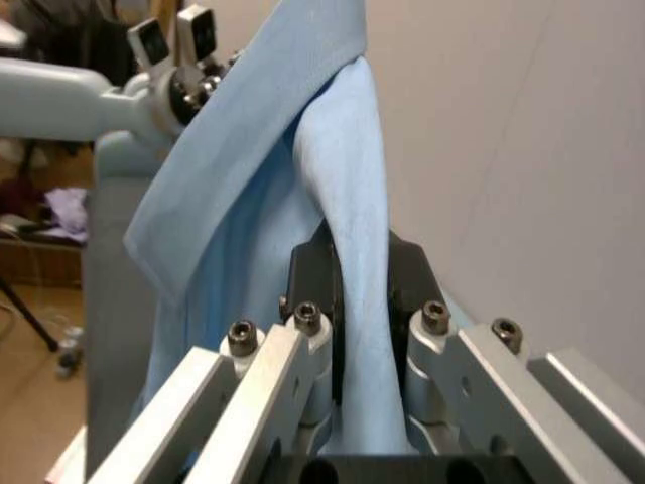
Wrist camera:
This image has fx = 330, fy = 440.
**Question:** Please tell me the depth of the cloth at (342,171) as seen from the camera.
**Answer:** Relative to the camera, the cloth at (342,171) sits at a depth of 5 in.

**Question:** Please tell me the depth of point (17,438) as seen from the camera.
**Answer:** Relative to the camera, point (17,438) sits at a depth of 40 in.

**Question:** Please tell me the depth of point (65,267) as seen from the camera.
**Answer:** Relative to the camera, point (65,267) sits at a depth of 54 in.

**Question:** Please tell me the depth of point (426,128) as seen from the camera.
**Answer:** Relative to the camera, point (426,128) sits at a depth of 30 in.

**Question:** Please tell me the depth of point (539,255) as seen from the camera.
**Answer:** Relative to the camera, point (539,255) sits at a depth of 23 in.

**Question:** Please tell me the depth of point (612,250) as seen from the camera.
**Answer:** Relative to the camera, point (612,250) sits at a depth of 19 in.

